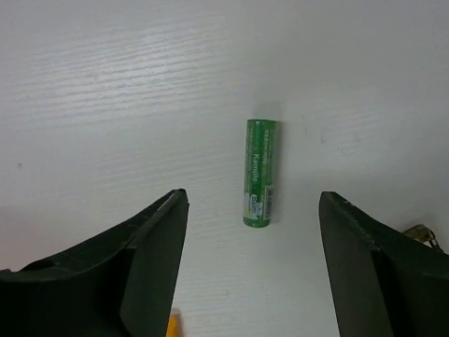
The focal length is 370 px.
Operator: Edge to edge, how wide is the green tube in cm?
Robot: ~1.8 cm
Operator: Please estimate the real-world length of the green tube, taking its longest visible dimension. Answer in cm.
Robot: ~6.7 cm
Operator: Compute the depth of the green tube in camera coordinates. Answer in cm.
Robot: ~22.5 cm
